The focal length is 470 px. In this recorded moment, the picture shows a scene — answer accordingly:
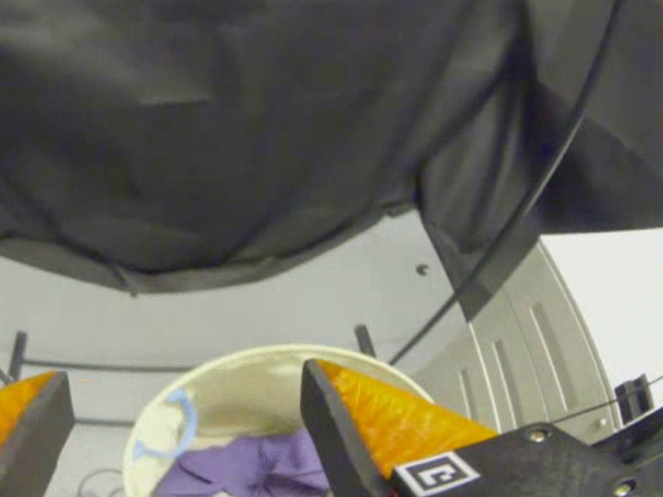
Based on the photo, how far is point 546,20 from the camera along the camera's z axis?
1.010 metres

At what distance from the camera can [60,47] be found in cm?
72.2

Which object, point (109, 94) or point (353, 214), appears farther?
point (353, 214)

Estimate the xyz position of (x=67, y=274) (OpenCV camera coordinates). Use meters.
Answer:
(-0.799, 0.125, 1.249)

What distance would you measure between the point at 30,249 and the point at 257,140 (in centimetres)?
86.5

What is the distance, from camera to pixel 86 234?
1.160 metres

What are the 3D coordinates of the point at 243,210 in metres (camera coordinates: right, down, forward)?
(-0.243, -0.119, 1.242)

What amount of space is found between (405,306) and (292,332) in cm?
38.3

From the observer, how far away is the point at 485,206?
1.471 meters

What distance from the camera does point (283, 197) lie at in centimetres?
124.9

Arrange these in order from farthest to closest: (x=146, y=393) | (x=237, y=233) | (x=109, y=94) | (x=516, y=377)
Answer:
(x=237, y=233) → (x=146, y=393) → (x=109, y=94) → (x=516, y=377)

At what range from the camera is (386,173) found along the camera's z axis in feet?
4.258

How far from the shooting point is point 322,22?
0.856 m

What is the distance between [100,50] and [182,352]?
0.933m

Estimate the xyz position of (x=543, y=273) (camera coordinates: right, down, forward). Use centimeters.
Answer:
(35.6, 6.5, 70.0)

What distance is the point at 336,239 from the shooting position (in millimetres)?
1500

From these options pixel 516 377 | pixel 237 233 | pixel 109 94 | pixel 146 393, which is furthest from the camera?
pixel 237 233

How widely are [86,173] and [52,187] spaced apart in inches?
4.78

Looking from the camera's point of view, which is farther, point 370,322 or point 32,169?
point 370,322

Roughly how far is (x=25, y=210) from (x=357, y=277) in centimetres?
106.9

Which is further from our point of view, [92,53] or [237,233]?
[237,233]

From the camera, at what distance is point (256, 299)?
4.591 ft

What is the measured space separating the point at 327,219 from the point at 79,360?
2.831ft
